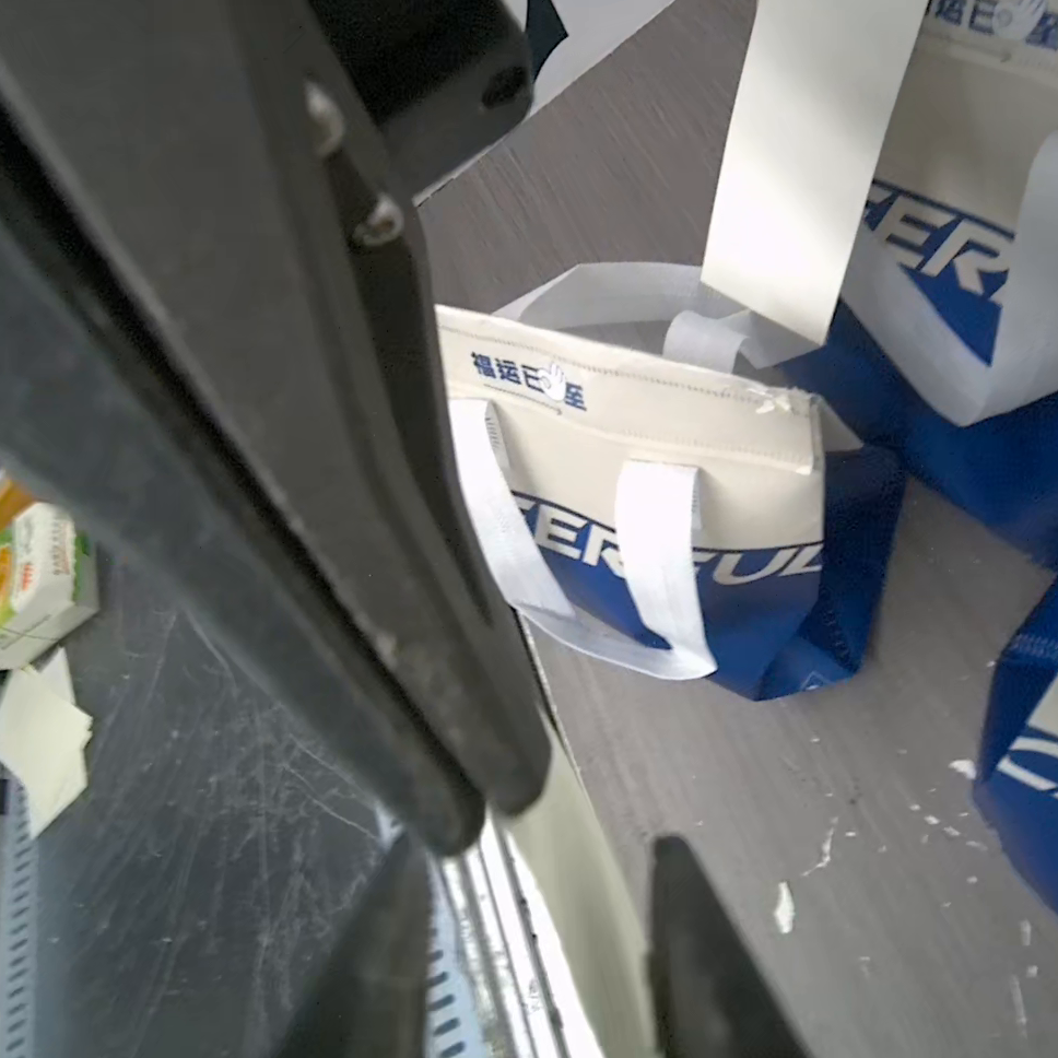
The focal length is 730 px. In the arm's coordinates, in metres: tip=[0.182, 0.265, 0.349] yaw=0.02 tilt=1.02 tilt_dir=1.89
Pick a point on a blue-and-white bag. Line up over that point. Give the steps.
Blue-and-white bag: pixel (683, 540)
Spot straight below the gripper: (859, 867)
Gap right in the image: about -0.015 m
Gap up in the image: about 0.086 m
Image right, in the arm's axes = (cos(yaw), sin(yaw)) = (cos(0.02), sin(0.02)) = (1.000, 0.020)
Image up, in the arm's axes = (-sin(yaw), cos(yaw)) = (-0.020, 1.000)
Move = gap right * image right + gap up * image up = -0.015 * (1.000, 0.020) + 0.086 * (-0.020, 1.000) = (-0.017, 0.086) m
Goal = tip + move = (0.182, 0.265) + (-0.017, 0.086) = (0.165, 0.351) m
Length of the move = sqrt((-0.017)^2 + 0.086^2) = 0.088 m
Lined up to begin with (within 0.02 m)? 0.088 >= 0.02, so no
